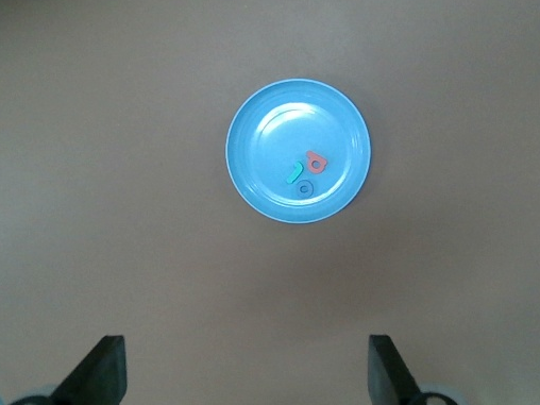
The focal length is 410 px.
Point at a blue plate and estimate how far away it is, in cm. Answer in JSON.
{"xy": [298, 141], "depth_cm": 57.8}
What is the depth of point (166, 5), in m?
0.569
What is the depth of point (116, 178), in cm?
61.7
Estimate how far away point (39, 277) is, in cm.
65.6
